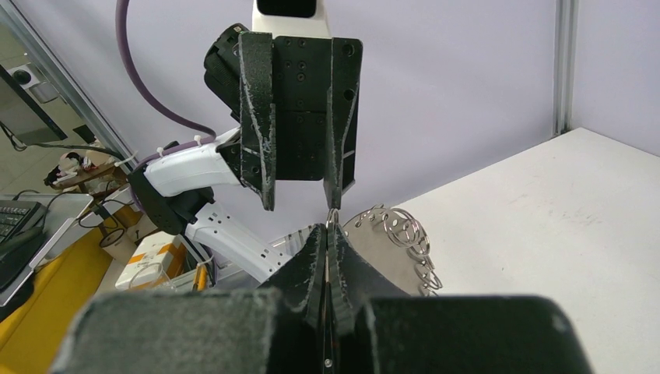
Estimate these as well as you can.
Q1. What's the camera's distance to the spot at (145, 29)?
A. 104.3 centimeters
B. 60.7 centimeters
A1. B. 60.7 centimeters

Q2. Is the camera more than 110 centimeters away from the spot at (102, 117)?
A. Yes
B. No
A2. B. No

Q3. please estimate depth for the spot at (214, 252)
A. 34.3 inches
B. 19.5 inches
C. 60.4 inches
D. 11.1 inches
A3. A. 34.3 inches

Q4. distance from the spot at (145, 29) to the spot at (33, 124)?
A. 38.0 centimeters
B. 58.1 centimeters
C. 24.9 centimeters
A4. C. 24.9 centimeters

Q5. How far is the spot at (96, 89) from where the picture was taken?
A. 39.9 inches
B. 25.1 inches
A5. B. 25.1 inches

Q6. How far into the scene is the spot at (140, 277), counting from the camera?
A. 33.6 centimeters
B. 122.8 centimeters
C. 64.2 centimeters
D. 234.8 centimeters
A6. B. 122.8 centimeters

